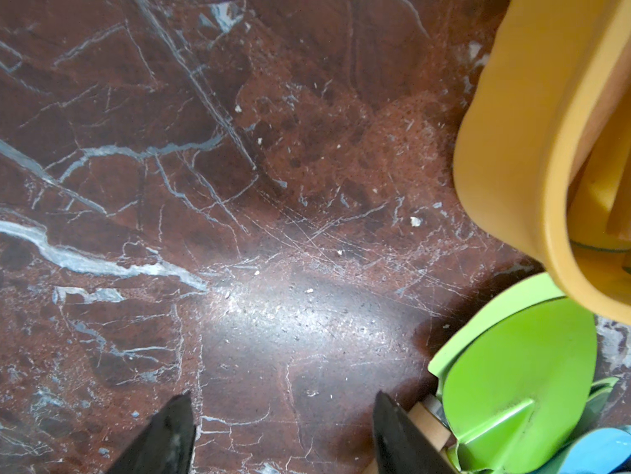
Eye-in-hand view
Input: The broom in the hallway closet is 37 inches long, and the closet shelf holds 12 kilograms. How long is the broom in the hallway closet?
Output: The broom is 37 inches long.
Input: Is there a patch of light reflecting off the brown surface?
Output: Yes, there is.
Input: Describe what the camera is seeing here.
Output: The view looks down on a polished reddish-brown surface with pale veins running through it. A yellow container sits partly in view on the right, with green and blue tool-like items below it. Two dark gripper tips show at the bottom edge.
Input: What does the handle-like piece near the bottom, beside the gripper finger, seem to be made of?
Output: Probably wood
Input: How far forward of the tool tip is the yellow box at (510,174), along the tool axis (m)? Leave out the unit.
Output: 0.030
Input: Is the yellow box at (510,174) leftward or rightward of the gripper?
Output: right
